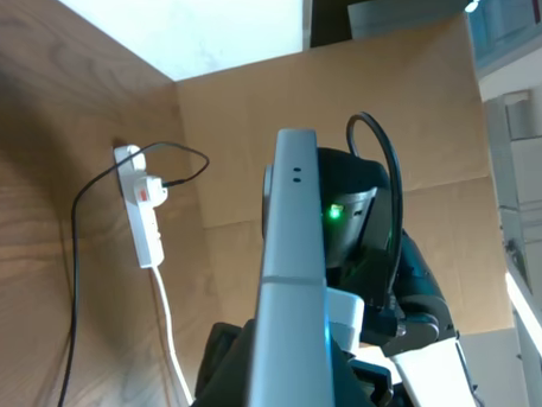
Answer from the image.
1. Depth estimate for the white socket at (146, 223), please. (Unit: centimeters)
65.6 cm
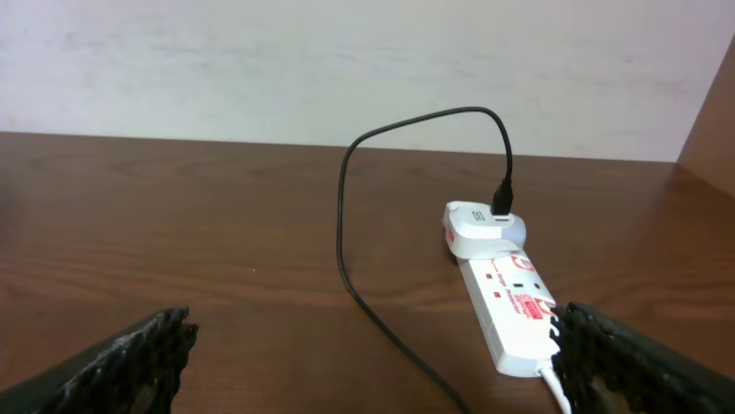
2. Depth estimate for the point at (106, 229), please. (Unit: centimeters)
39.9 cm
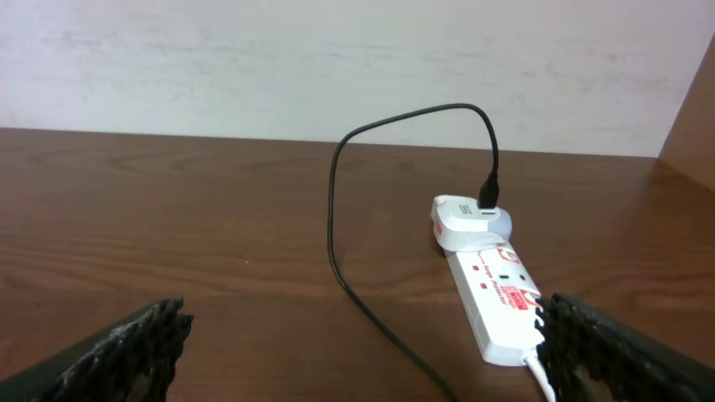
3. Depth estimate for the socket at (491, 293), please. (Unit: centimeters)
30.4 cm
